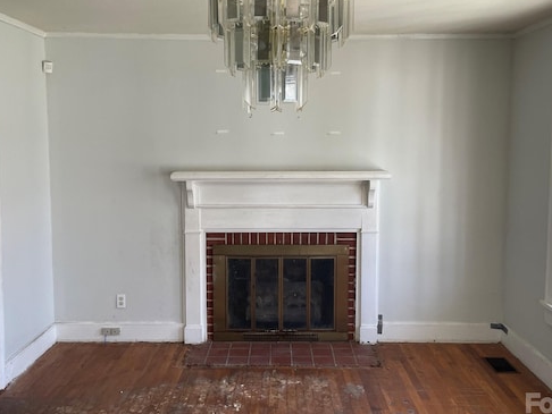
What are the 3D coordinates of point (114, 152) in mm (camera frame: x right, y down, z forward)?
(-1247, -422, 3694)

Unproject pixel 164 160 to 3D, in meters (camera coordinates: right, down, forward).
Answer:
(-0.86, -0.36, 3.70)

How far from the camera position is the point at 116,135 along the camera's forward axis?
3678 millimetres

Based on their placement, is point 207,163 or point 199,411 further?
point 207,163

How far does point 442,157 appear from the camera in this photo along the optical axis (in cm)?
368

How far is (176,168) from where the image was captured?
3.70 m

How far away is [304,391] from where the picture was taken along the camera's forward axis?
123 inches

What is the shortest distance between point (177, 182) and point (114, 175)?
50 cm

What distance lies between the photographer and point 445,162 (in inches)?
145

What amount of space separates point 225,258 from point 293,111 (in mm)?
1260

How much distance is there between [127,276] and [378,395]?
2.07 metres

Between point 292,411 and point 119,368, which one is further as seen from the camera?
point 119,368

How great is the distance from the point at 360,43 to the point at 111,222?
2.37 m

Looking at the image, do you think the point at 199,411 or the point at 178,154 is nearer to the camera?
the point at 199,411

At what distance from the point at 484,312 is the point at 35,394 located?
328cm

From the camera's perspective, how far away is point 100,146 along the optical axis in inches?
145

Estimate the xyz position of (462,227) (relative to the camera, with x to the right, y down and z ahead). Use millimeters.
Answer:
(1460, 158, 3750)

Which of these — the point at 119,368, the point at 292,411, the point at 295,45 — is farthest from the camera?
the point at 119,368

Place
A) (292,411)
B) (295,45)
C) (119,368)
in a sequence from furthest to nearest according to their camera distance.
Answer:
(119,368) > (292,411) > (295,45)

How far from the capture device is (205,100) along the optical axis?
364 cm

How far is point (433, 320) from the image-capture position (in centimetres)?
385

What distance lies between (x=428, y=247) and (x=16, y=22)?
3376mm

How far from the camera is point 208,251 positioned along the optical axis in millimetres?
3805
